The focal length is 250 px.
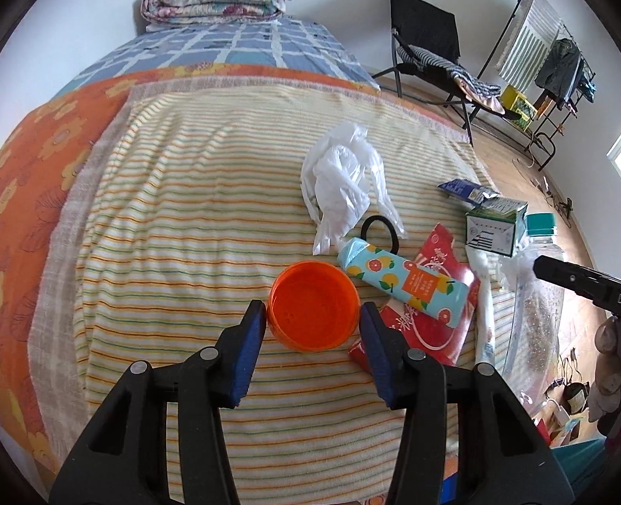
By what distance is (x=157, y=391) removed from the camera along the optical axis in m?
0.059

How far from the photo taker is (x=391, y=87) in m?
1.338

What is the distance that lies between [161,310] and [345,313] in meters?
0.118

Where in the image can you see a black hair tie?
(380, 233)

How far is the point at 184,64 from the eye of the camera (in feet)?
1.285

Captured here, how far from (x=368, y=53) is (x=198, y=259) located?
1.890 m

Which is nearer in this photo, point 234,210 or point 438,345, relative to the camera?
point 438,345

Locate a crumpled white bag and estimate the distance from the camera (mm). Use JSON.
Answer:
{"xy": [342, 189], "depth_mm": 160}

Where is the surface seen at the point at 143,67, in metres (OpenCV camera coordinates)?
(-0.425, -0.460, 0.368)

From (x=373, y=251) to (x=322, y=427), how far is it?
0.441ft

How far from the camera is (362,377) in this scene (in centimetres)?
15.0

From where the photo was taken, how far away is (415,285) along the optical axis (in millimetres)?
159

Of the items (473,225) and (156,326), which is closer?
(156,326)

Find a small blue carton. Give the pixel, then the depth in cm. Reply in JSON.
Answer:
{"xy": [405, 282], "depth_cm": 16.1}

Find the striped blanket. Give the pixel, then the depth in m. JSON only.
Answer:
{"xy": [183, 217], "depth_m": 0.171}

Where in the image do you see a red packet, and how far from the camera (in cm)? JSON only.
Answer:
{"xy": [433, 328], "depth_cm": 15.4}

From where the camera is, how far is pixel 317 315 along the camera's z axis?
12.0 cm

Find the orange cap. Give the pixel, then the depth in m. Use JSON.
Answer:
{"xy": [314, 305], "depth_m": 0.123}

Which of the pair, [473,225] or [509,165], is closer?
[473,225]

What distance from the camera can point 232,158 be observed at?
8.32 inches

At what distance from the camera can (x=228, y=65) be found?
350 mm

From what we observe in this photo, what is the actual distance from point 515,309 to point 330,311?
0.275 meters

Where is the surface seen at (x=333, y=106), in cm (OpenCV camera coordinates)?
(3.4, -21.0, 30.7)
